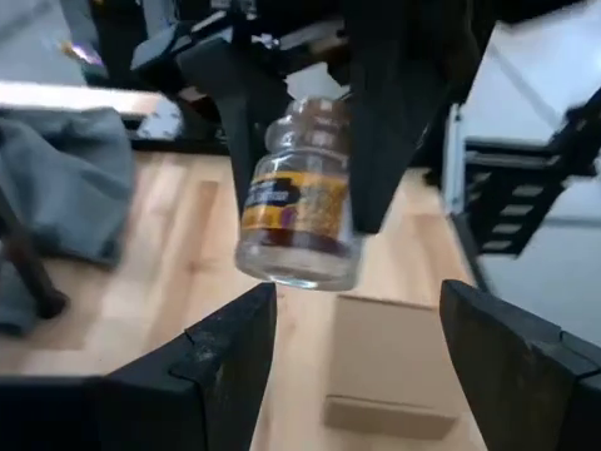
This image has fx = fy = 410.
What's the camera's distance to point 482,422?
~8.3 cm

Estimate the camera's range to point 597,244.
~165.4 cm

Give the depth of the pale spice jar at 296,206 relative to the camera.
~12.2 cm

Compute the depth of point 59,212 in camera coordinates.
~45.8 cm

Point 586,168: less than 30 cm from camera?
no

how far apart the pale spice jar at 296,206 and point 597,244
~199.7 cm

